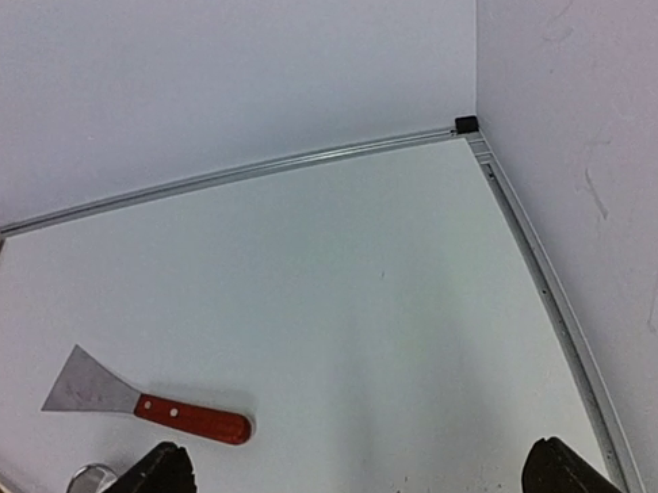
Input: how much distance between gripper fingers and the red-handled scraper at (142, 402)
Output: Measured from the fingertips, the red-handled scraper at (142, 402) is 13.6 inches away.
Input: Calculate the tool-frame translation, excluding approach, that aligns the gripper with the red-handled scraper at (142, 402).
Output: The sideways and vertical offset from the gripper's axis to the red-handled scraper at (142, 402) is 7.7 inches to the left and 8.2 inches down.
